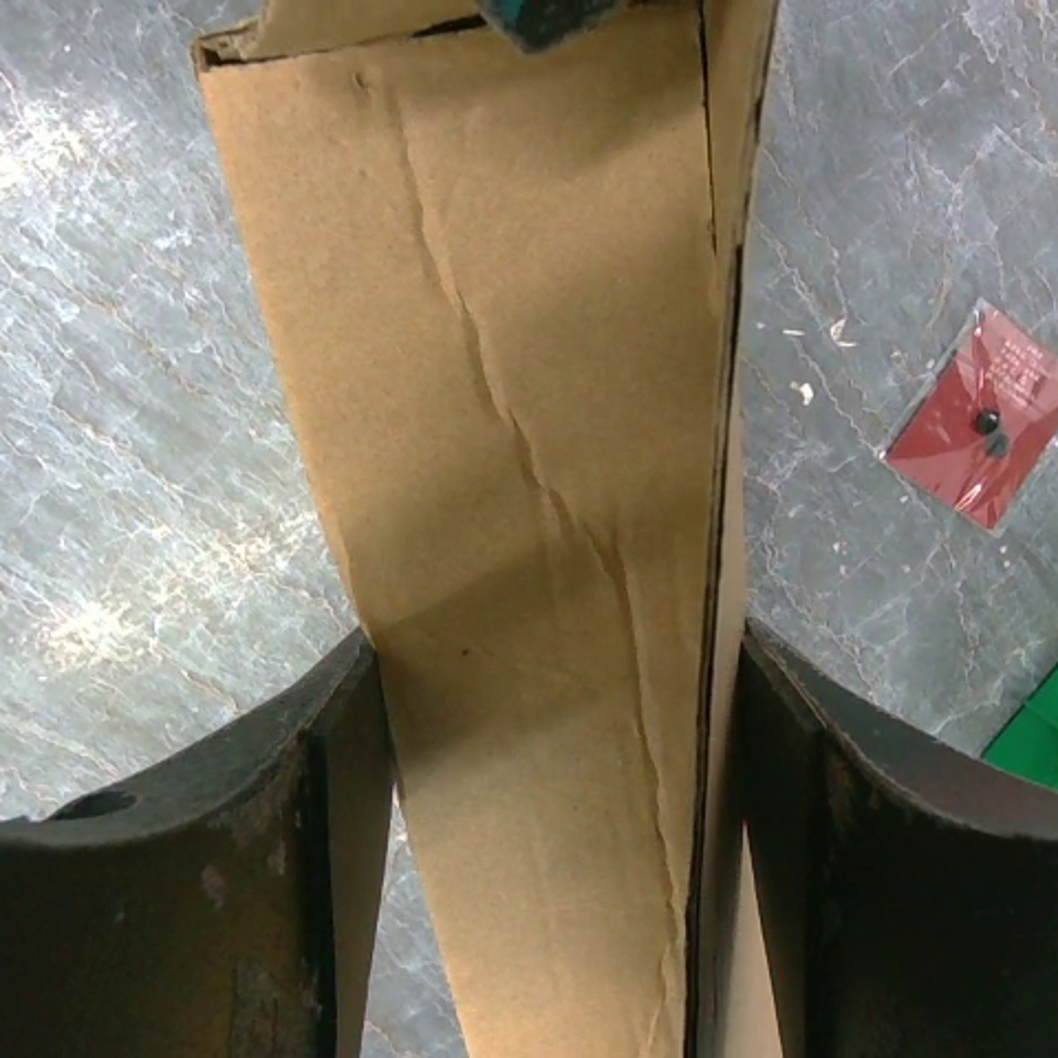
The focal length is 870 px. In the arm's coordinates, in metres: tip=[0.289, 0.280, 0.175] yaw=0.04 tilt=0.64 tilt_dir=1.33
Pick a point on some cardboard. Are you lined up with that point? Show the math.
Cardboard: at (492, 276)
Going straight down, the gripper lands at: (567, 635)
Offset right in the image ~ -0.015 m
Offset up in the image ~ 0.060 m
Image right, in the arm's axes = (cos(yaw), sin(yaw)) = (cos(0.04), sin(0.04)) = (0.999, 0.040)
Image up, in the arm's axes = (-sin(yaw), cos(yaw)) = (-0.040, 0.999)
Move = offset right * image right + offset up * image up = -0.015 * (0.999, 0.040) + 0.060 * (-0.040, 0.999) = (-0.017, 0.059) m
Goal = tip + move = (0.289, 0.280) + (-0.017, 0.059) = (0.272, 0.339) m
Distance to move = sqrt((-0.017)**2 + 0.059**2) = 0.061 m
Lined up (within 0.02 m)? 0.061 >= 0.02, so no
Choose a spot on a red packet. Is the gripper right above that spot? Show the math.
Red packet: at (977, 435)
Going straight down, the gripper lands at: (567, 635)
Offset right in the image ~ 0.193 m
Offset up in the image ~ 0.002 m
Image right, in the arm's axes = (cos(yaw), sin(yaw)) = (cos(0.04), sin(0.04)) = (0.999, 0.040)
Image up, in the arm's axes = (-sin(yaw), cos(yaw)) = (-0.040, 0.999)
Move = offset right * image right + offset up * image up = 0.193 * (0.999, 0.040) + 0.002 * (-0.040, 0.999) = (0.193, 0.010) m
Goal = tip + move = (0.289, 0.280) + (0.193, 0.010) = (0.482, 0.290) m
Distance to move = sqrt(0.193**2 + 0.010**2) = 0.193 m
Lined up (within 0.02 m)? 0.193 >= 0.02, so no
